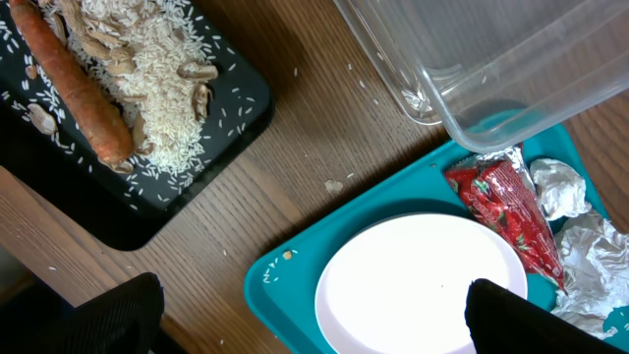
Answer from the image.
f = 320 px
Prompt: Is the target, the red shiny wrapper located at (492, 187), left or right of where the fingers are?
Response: right

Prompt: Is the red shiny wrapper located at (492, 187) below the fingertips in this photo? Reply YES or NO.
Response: NO

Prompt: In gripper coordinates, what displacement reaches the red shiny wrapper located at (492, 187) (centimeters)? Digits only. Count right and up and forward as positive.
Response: 13.2, -3.8, 13.9

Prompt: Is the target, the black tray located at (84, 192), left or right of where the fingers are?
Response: left

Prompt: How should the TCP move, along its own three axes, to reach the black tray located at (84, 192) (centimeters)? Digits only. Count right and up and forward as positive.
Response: -19.5, -5.6, 16.3

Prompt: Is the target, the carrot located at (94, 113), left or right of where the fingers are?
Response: left

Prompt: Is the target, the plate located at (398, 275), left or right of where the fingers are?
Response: right

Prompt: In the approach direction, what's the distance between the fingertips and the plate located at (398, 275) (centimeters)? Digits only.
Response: 15.4

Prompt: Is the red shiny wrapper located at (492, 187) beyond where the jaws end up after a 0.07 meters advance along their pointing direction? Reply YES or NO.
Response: YES

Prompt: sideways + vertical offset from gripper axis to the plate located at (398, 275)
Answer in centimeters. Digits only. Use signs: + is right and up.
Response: 7.7, -13.9

